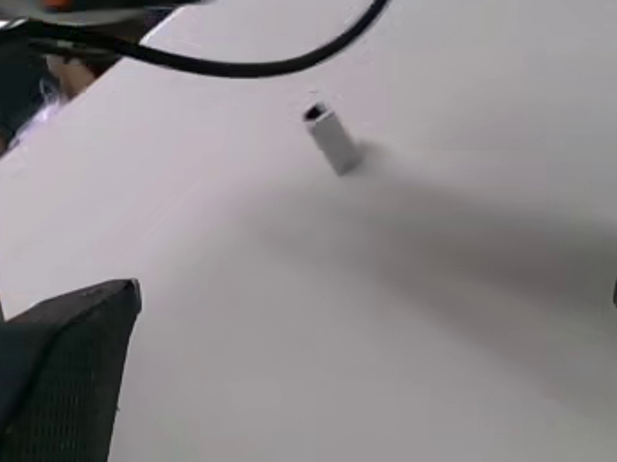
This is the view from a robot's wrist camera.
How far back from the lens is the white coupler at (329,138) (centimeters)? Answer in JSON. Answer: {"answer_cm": 36.2}
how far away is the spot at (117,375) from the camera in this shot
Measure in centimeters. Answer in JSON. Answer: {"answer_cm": 9.3}
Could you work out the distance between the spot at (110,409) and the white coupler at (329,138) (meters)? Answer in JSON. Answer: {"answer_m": 0.283}
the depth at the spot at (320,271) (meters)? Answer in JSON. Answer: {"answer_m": 0.332}
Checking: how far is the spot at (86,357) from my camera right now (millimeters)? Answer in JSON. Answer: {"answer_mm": 80}
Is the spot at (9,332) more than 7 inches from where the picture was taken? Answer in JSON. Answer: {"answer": false}
